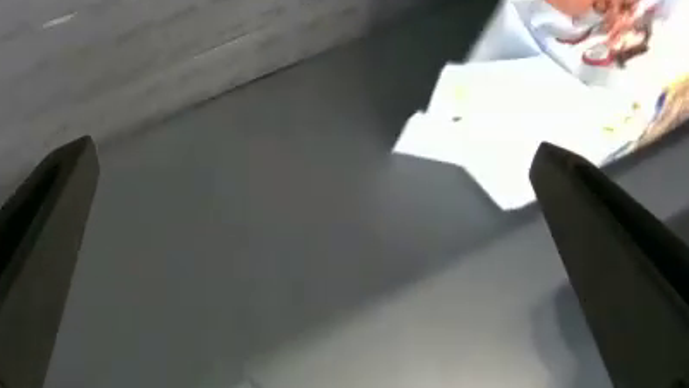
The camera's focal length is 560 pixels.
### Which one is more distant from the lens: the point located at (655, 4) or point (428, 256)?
Point (428, 256)

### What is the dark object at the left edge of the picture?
It is one of the gripper's fingers.

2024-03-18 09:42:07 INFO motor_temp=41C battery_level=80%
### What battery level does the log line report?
80%

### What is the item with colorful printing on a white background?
It looks like a package or printed wrapper, though it is too blurry to tell what kind.

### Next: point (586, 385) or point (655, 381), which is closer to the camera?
Point (655, 381)

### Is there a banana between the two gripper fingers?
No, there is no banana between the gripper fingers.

